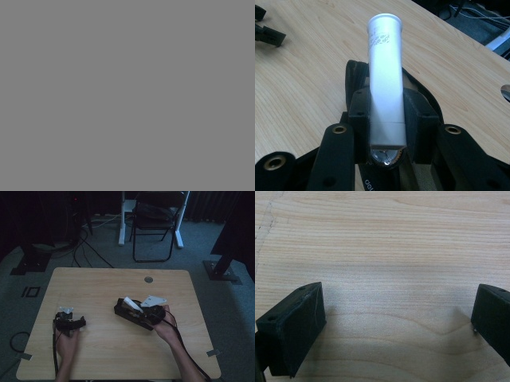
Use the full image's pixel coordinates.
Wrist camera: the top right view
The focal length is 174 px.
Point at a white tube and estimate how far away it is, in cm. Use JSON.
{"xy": [384, 79], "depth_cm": 10.1}
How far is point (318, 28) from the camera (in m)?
0.343
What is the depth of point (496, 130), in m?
0.260
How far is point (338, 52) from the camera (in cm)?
31.2
